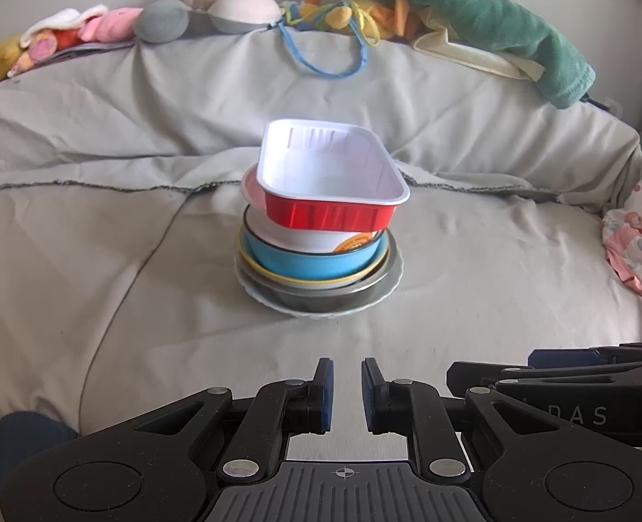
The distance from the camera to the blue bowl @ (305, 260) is 0.301 metres.
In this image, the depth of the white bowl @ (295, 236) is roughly 0.289 metres.
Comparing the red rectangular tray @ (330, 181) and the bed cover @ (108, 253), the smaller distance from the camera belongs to the red rectangular tray.
